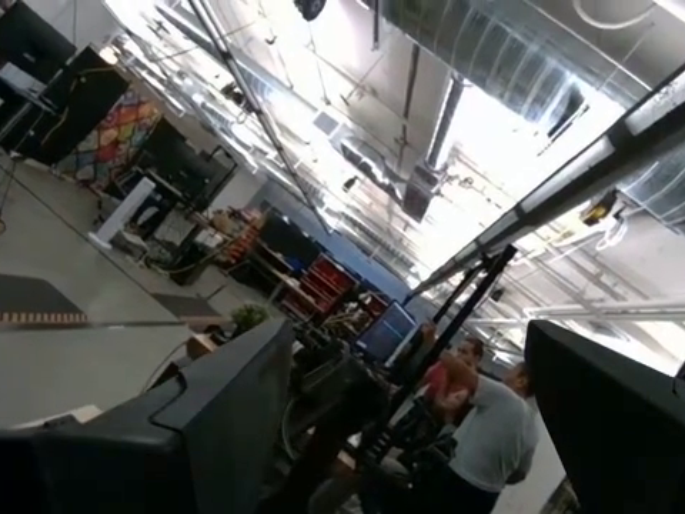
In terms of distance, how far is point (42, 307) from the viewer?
324.2cm

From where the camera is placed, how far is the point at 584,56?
1.950 m

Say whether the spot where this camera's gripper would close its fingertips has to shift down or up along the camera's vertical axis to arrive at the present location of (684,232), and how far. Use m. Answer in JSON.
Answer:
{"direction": "up", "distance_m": 0.160}

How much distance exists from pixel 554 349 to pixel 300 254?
5.925 m

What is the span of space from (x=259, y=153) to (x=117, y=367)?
3.504 metres

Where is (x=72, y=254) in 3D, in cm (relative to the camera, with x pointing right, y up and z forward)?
(-249.0, 1.9, 443.2)

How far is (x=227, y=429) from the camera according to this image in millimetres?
71

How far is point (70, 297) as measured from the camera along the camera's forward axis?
3641 millimetres

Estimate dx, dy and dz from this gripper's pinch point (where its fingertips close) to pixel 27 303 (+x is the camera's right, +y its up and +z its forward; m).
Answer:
(-2.085, -0.286, 3.064)

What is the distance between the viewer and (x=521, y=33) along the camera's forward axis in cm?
206.0

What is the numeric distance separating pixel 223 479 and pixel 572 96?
8.076ft

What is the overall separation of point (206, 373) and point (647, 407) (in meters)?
0.067

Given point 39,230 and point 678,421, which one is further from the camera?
point 39,230

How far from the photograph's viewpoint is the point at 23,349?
8.824ft

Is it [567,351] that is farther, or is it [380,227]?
[380,227]

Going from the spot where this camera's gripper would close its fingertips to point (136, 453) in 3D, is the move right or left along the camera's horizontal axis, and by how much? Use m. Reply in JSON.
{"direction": "left", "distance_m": 0.040}

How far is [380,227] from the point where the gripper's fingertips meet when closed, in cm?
575.4

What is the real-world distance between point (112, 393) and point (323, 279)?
3204mm

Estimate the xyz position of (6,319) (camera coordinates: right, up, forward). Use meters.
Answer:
(-1.974, -0.367, 2.843)

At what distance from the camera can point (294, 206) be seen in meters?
6.083

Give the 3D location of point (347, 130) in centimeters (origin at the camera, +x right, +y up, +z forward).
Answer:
(6.7, 146.7, 539.2)

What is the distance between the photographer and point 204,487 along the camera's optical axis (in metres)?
0.065

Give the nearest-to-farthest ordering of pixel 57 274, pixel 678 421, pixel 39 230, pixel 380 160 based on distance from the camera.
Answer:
pixel 678 421
pixel 57 274
pixel 39 230
pixel 380 160

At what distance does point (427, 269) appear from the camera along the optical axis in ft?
18.275

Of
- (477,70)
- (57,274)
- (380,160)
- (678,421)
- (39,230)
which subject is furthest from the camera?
(380,160)

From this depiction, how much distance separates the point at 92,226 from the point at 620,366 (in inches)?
246.06

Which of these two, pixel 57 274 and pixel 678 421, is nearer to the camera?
pixel 678 421
